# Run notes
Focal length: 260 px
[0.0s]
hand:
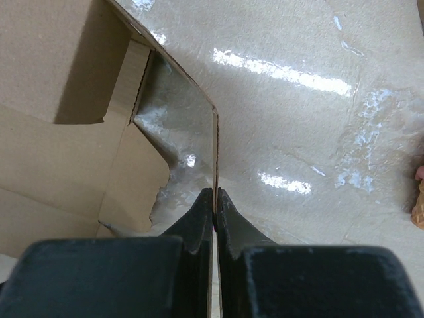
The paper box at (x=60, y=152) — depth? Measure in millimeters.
191
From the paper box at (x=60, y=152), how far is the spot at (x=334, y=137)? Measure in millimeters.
200
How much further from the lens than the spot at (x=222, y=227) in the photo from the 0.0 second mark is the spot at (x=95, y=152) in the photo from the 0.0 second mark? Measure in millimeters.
102
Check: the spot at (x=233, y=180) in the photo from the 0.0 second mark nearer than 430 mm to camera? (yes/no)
Yes
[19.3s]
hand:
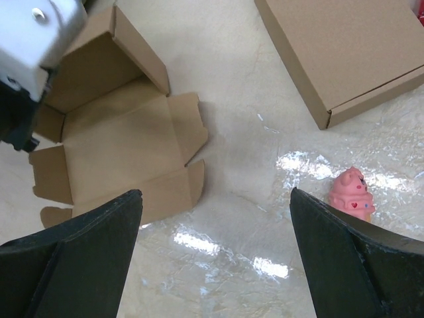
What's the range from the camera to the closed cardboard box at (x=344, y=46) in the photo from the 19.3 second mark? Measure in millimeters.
217
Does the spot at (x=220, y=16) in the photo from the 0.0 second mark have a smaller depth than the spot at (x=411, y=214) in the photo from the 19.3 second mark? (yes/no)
Yes
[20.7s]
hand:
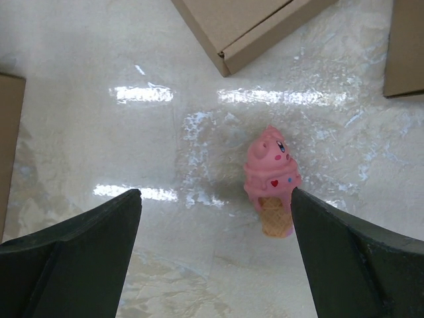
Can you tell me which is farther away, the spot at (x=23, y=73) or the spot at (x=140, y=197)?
spot at (x=23, y=73)
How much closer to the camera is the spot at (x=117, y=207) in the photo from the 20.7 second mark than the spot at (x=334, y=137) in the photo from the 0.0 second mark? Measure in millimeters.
71
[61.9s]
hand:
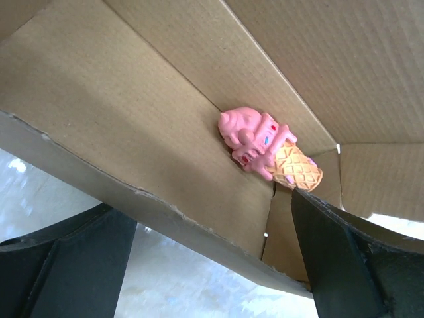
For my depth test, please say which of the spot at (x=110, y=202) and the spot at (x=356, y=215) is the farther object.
spot at (x=356, y=215)
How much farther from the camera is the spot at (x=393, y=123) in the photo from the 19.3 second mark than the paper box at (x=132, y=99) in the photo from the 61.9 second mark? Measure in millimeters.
102
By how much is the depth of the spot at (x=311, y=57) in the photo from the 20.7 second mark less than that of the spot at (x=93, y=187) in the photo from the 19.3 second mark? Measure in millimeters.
172
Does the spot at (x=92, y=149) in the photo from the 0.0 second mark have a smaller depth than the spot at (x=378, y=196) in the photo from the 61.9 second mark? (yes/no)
No
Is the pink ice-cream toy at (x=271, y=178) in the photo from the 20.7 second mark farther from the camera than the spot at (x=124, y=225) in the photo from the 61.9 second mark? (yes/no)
Yes
